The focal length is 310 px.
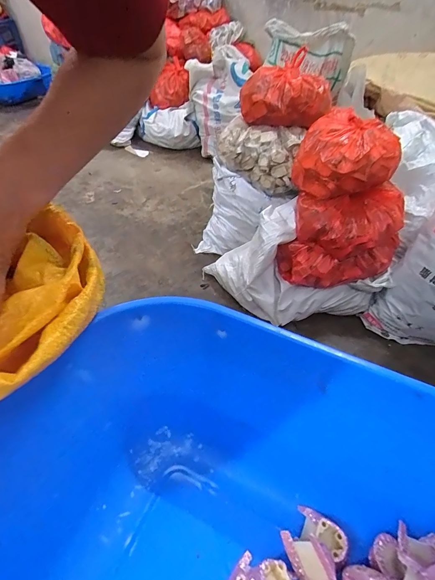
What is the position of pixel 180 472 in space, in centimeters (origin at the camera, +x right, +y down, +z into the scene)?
(-4.3, 21.2, 36.4)

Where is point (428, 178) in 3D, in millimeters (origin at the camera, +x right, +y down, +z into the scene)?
(737, -388, 1093)

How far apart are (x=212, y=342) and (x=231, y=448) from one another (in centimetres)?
13.2

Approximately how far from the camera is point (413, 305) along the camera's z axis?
100.8 cm

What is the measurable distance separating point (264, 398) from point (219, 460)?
96 millimetres

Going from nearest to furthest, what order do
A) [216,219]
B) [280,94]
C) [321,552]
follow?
[321,552] → [280,94] → [216,219]

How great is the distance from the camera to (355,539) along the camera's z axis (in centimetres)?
32.9

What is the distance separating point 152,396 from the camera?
1.170 ft

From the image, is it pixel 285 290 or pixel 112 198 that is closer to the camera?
pixel 285 290

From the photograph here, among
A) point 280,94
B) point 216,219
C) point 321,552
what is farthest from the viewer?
point 216,219

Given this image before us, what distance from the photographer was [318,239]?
97.2 centimetres

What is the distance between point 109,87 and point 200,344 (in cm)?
26.0

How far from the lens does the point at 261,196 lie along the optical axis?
115.0cm

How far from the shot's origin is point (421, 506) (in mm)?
306

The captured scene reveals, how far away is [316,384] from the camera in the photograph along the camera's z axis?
31.1 cm

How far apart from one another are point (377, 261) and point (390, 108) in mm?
704

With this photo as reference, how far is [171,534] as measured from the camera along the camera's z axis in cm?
32.8

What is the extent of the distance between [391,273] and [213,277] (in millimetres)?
644

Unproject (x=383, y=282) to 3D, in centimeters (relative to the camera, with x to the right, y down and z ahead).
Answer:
(55.8, -2.5, 105.1)

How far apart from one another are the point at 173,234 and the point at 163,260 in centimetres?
17.4

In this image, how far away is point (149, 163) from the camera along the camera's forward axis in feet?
6.12

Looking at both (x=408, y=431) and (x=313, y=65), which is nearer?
(x=408, y=431)

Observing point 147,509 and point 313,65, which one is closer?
point 147,509
